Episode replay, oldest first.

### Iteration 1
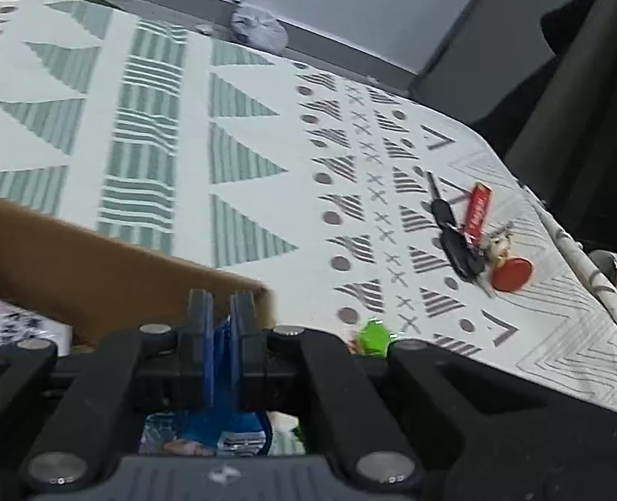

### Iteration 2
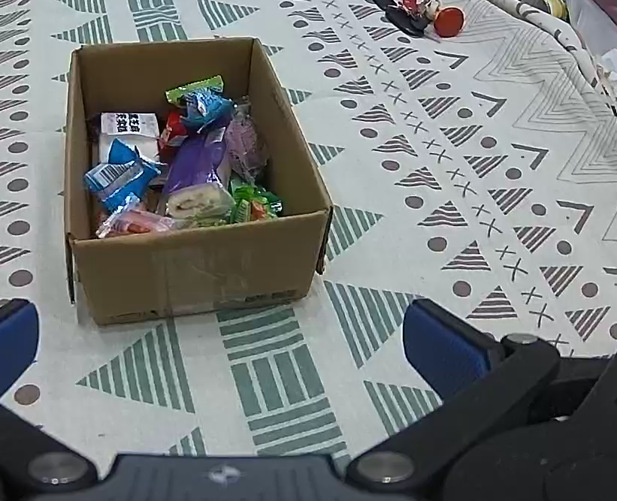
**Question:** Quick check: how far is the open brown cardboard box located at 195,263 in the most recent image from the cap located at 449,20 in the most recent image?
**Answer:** Approx. 493 millimeters.

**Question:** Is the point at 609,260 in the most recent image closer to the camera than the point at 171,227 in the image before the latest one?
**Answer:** No.

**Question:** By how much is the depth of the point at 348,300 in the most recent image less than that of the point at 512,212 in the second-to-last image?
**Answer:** 176 millimeters.

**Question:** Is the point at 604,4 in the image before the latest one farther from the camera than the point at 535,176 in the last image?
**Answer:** Yes.

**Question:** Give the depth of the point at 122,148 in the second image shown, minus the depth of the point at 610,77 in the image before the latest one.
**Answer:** -263 millimeters.

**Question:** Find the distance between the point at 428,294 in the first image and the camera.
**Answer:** Approx. 467 millimeters.

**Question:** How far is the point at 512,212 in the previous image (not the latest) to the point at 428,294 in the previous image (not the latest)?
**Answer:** Approx. 180 millimeters.

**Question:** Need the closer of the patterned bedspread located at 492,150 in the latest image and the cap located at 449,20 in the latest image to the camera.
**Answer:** The patterned bedspread.

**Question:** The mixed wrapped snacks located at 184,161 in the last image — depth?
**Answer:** Approx. 401 millimeters.

